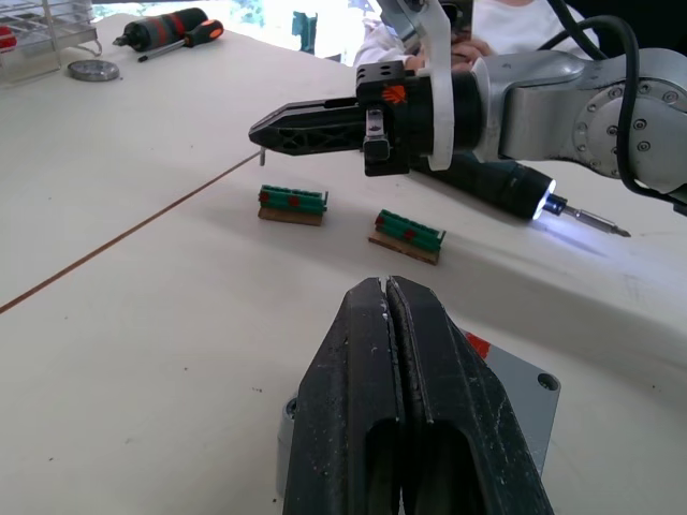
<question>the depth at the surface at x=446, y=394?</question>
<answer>It's 6.1 cm away.</answer>
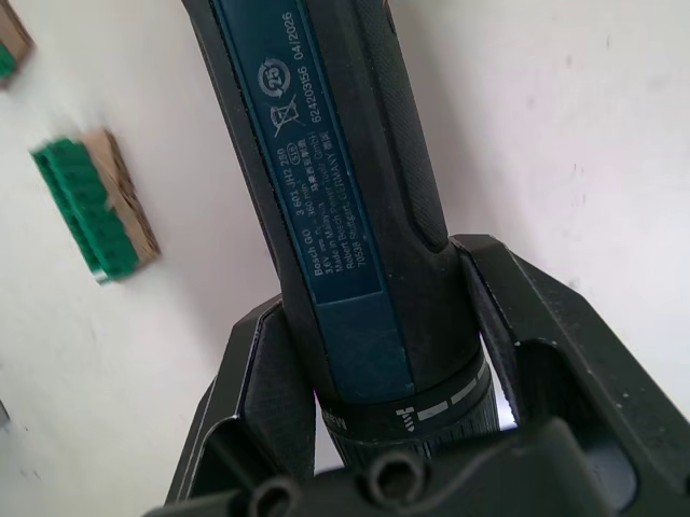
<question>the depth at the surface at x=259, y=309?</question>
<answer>It's 8.6 cm away.</answer>
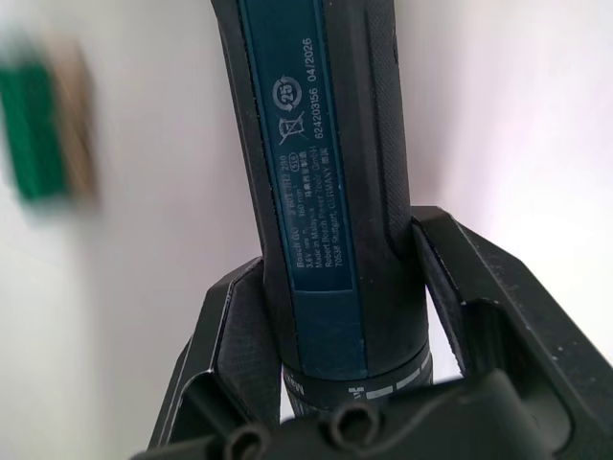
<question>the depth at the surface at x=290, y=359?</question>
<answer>It's 8.5 cm away.</answer>
